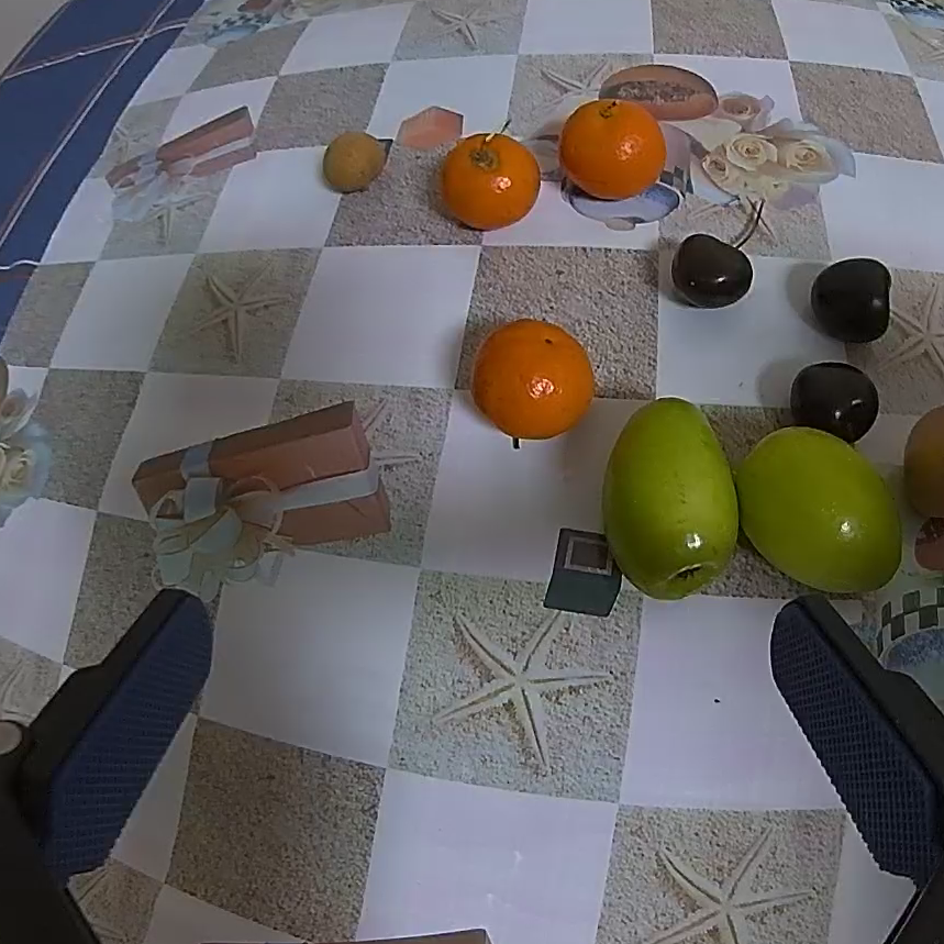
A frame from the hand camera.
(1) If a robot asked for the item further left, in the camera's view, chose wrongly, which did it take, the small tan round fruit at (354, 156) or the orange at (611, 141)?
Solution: the orange
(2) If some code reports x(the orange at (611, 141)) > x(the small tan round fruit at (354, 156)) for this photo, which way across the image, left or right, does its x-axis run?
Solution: right
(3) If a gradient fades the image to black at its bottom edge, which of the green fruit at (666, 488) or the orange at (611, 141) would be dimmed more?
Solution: the green fruit
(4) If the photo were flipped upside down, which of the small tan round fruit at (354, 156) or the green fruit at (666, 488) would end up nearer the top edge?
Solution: the green fruit
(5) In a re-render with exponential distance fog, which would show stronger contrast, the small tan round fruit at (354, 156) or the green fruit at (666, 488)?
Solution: the green fruit
